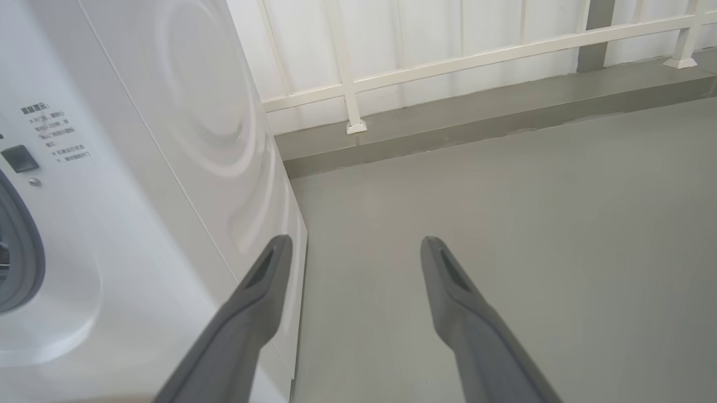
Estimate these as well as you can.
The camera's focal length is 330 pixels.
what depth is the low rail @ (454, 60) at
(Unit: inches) Roughly 46.3 in.
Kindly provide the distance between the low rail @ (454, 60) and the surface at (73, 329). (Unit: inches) Approximately 48.8 in.
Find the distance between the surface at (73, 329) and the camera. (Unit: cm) Maybe 37.9 cm.
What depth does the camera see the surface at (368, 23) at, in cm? Maybe 114.9 cm.
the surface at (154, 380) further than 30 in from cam No
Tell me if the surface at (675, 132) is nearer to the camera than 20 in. No
